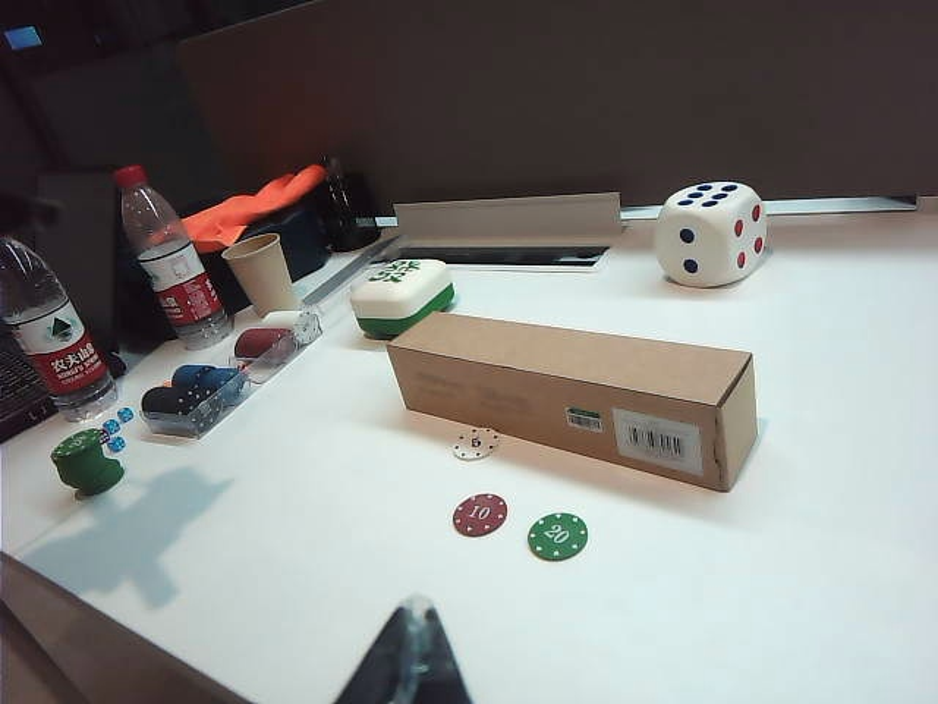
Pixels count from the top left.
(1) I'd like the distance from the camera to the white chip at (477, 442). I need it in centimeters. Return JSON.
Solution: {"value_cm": 53.4}
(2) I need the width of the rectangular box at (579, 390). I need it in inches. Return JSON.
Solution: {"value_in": 3.6}
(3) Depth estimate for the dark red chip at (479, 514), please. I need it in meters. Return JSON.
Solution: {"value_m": 0.462}
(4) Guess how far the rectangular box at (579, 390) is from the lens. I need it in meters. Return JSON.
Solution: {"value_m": 0.459}
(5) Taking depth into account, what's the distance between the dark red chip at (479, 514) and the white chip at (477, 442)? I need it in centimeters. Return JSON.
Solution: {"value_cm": 8.2}
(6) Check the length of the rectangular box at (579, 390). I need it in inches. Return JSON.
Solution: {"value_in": 11.5}
